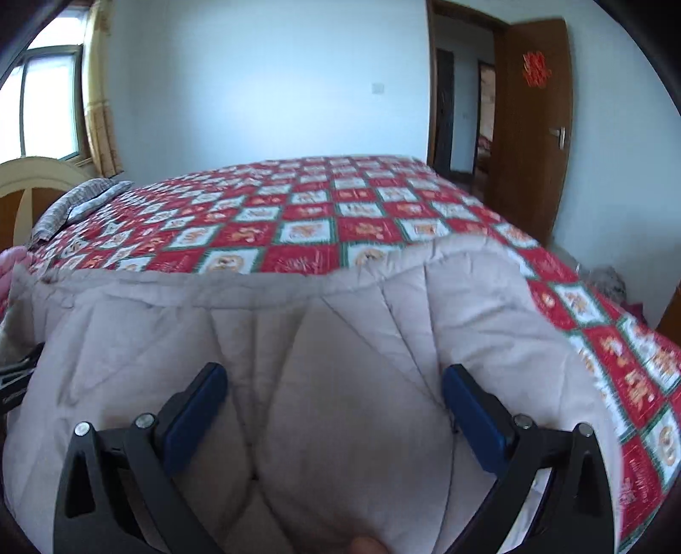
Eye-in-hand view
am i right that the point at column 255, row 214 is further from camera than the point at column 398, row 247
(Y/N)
Y
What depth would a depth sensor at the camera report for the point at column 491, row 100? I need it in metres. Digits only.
2.55
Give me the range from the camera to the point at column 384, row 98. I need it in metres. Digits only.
1.58
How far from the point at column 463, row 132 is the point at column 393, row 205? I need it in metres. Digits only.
3.83
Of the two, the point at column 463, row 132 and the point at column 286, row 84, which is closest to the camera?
point at column 286, row 84
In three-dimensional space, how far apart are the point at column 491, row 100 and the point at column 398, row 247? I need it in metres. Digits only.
4.20
